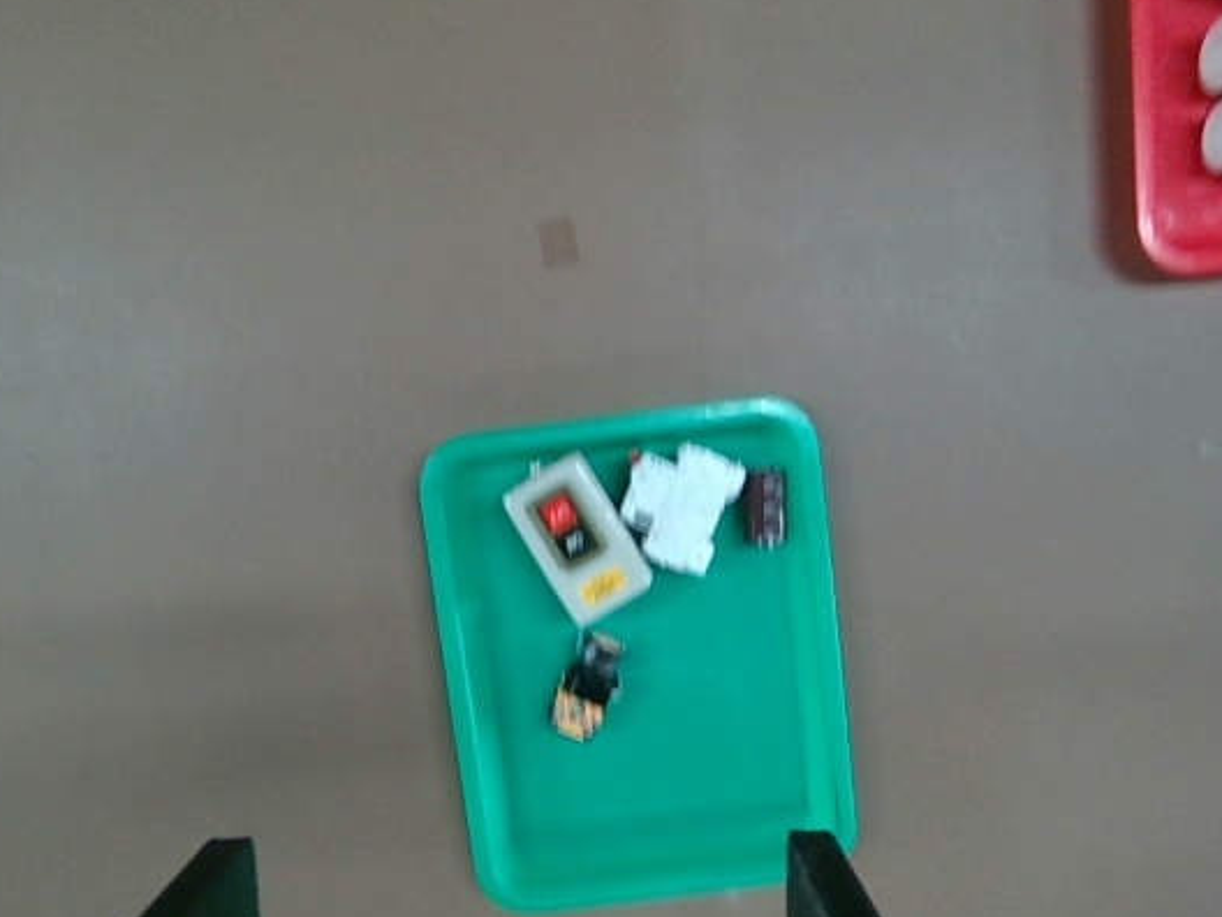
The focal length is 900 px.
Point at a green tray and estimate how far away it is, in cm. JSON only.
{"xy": [718, 756], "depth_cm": 63.2}
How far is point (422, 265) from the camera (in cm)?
59.6
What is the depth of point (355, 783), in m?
0.636
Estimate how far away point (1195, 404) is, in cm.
60.7
